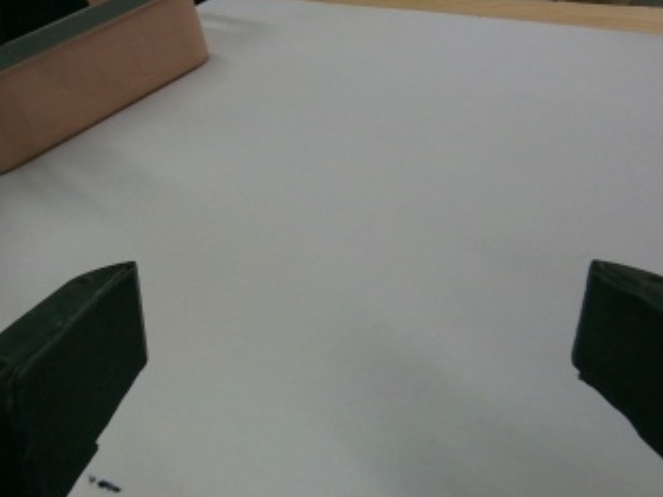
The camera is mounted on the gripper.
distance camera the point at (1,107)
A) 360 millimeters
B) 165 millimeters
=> A
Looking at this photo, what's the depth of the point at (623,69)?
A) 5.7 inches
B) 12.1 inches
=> B
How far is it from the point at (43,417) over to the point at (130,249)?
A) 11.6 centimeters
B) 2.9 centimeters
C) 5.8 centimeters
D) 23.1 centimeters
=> D
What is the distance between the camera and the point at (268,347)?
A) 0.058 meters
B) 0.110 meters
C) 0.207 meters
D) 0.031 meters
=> C
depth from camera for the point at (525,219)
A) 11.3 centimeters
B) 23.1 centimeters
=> B
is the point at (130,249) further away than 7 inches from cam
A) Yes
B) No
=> A
